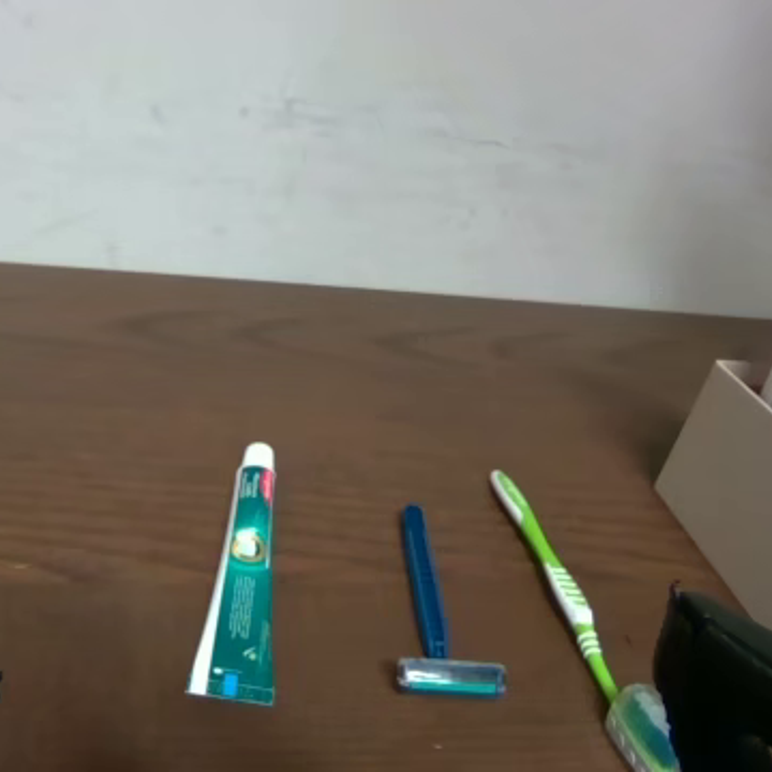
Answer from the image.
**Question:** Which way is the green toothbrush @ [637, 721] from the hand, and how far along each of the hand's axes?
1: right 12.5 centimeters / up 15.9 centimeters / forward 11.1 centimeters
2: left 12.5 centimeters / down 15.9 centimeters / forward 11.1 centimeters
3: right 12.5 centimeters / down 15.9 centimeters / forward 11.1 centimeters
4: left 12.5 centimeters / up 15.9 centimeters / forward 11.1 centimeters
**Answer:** 3

